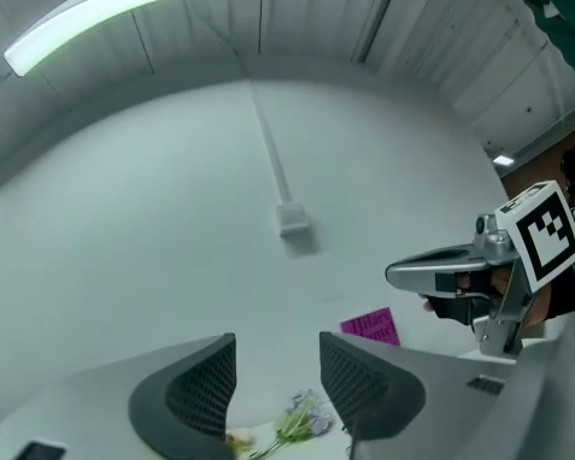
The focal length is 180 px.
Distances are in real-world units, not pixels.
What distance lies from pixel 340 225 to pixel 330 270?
0.515ft

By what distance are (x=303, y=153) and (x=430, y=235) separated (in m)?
0.63

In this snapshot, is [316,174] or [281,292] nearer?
[281,292]

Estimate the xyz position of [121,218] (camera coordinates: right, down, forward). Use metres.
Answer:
(-0.572, -0.053, 0.488)

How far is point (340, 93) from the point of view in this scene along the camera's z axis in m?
0.90

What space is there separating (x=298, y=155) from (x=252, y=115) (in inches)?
11.61

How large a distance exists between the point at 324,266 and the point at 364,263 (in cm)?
14.4

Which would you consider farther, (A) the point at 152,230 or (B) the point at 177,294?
(A) the point at 152,230

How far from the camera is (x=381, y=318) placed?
48.2 centimetres

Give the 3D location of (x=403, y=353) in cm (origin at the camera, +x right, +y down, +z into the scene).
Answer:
(5.3, 5.4, 6.3)

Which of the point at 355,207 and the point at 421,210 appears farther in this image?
the point at 421,210

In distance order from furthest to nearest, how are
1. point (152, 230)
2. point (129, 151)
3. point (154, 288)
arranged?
point (129, 151), point (152, 230), point (154, 288)

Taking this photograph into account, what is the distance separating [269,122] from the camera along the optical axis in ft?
2.36

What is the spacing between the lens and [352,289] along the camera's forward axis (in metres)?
0.54

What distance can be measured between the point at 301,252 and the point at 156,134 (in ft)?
2.55

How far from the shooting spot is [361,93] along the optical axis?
943 millimetres

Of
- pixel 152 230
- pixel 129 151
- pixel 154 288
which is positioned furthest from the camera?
pixel 129 151

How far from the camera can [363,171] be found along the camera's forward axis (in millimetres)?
708

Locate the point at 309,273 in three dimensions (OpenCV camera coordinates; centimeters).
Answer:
(6.6, 13.2, 53.2)

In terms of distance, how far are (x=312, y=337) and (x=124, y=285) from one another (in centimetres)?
59.8

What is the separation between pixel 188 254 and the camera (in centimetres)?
49.1

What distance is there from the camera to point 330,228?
23.42 inches

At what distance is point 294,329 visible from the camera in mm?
469
